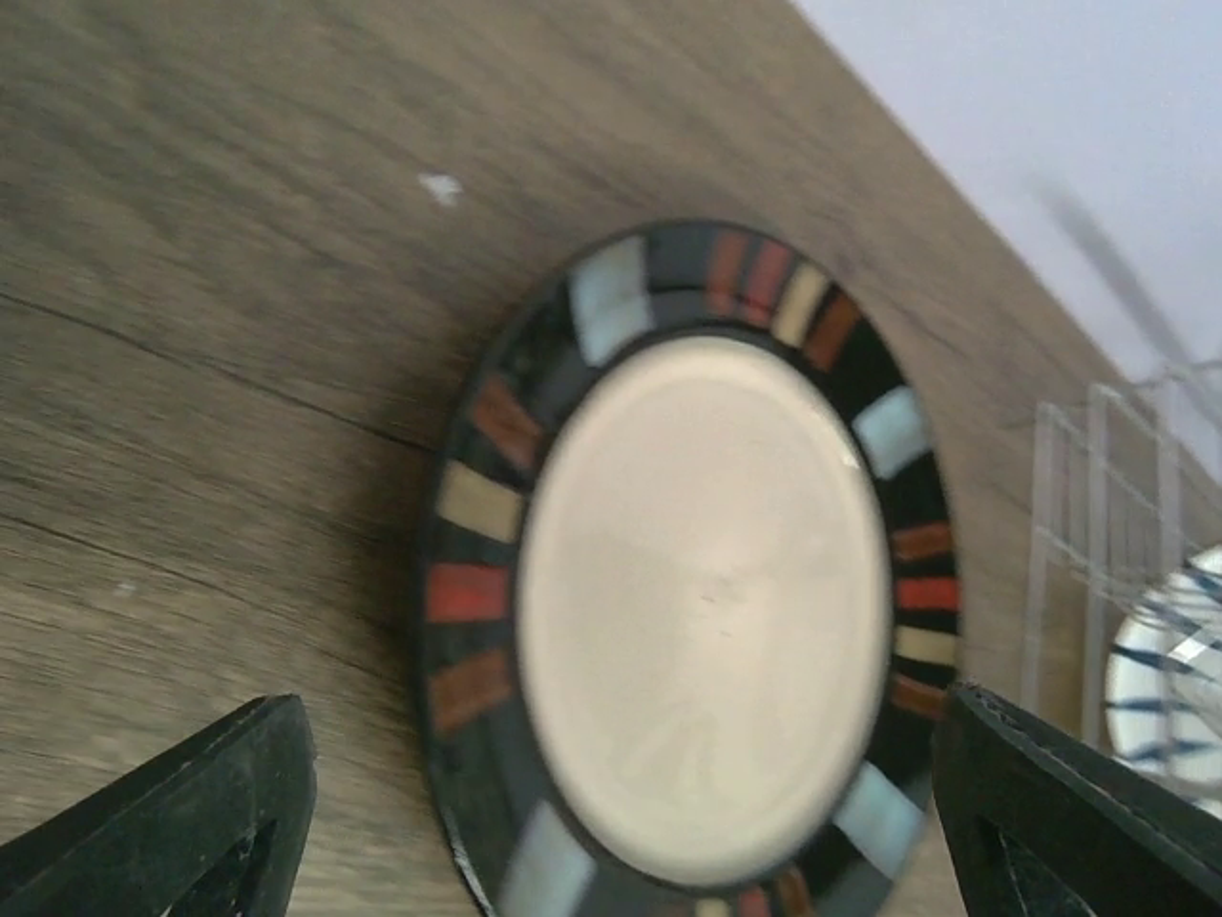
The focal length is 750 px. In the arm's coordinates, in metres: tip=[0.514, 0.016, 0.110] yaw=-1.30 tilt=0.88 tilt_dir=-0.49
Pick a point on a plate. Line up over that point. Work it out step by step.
Plate: pixel (690, 581)
Spot straight below the gripper: (410, 686)
Offset right in the image ≈ 0.094 m
Offset up in the image ≈ 0.020 m
Image right, in the arm's axes = (cos(yaw), sin(yaw)) = (cos(-1.30), sin(-1.30)) = (0.267, -0.964)
Image up, in the arm's axes = (-sin(yaw), cos(yaw)) = (0.964, 0.267)
Move = offset right × image right + offset up × image up = 0.094 × (0.267, -0.964) + 0.020 × (0.964, 0.267) = (0.044, -0.085) m
Target = tip + move = (0.514, 0.016) + (0.044, -0.085) = (0.558, -0.069) m
Length of the move = √(0.044² + (-0.085)²) = 0.096 m
Lined up before the move (within 0.02 m)? 0.096 ≥ 0.02, so no
